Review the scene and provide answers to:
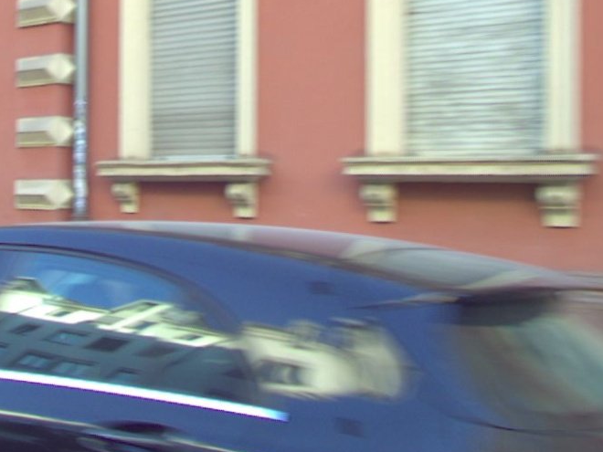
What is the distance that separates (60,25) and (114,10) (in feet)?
1.68

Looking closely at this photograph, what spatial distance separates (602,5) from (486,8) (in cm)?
77

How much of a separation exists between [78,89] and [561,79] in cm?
381

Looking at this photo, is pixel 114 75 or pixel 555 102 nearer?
pixel 555 102

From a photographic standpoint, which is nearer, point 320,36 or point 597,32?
point 597,32

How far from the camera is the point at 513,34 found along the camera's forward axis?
6.25m

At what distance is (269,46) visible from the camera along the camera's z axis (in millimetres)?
6898

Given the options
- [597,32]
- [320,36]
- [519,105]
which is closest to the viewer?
[597,32]

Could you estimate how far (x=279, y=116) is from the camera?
6.88 meters

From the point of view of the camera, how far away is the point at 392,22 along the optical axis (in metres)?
6.46

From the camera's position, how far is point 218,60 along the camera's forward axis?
7292mm

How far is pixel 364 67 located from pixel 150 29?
6.71ft

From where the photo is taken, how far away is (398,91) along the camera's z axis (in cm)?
647

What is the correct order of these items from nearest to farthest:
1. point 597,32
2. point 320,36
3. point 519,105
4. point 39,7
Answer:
point 597,32, point 519,105, point 320,36, point 39,7

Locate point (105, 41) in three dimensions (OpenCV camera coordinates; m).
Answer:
(-1.67, -1.54, 7.65)

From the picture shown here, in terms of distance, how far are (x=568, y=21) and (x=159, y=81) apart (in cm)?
319

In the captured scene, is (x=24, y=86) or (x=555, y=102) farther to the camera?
(x=24, y=86)

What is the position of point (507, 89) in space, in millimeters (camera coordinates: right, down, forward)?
(1283, -859, 6257)

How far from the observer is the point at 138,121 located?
753 cm

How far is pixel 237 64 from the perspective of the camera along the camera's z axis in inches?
283

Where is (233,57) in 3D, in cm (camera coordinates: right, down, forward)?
(-54, -130, 723)

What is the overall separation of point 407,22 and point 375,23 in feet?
0.78

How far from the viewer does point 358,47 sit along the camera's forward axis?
6553mm
